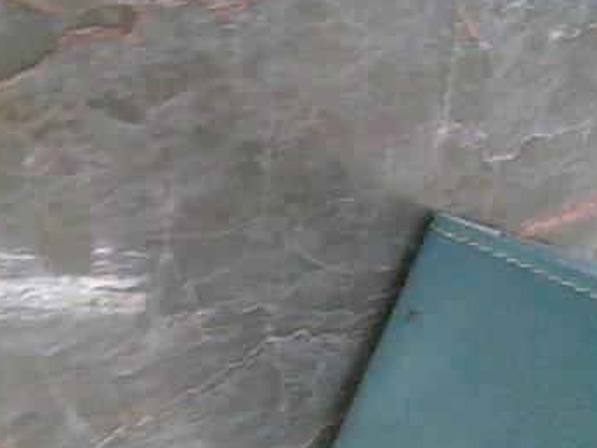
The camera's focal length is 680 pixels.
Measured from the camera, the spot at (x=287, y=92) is 13.0 cm away.
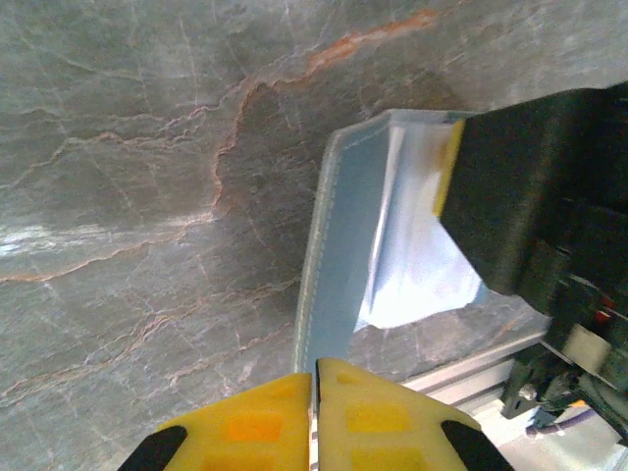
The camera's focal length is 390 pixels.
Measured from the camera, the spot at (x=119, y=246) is 12.5 cm away.
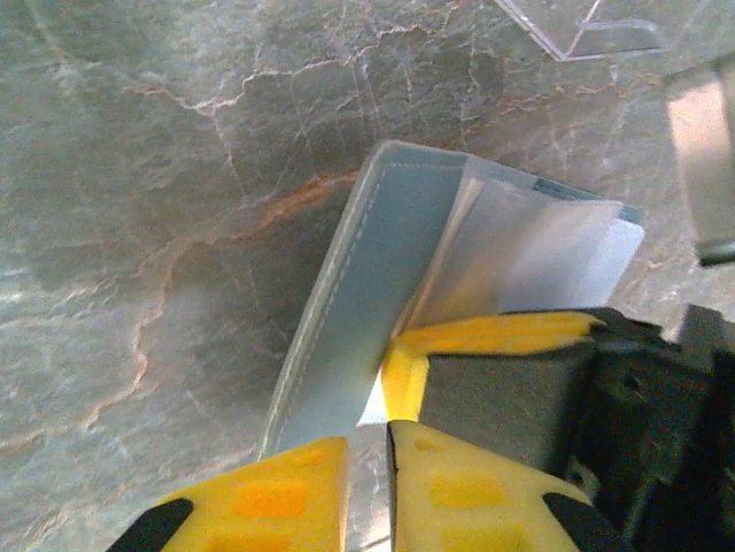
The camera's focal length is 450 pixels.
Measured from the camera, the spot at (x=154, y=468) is 13.8 cm away.
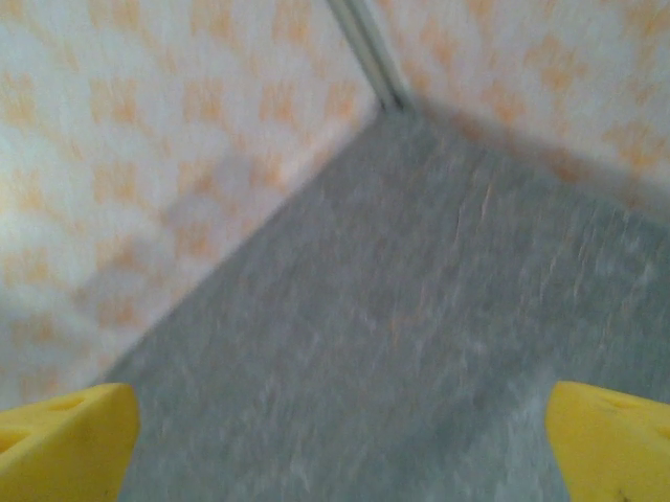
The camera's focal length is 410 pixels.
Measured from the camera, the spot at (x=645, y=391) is 26.9 cm away.
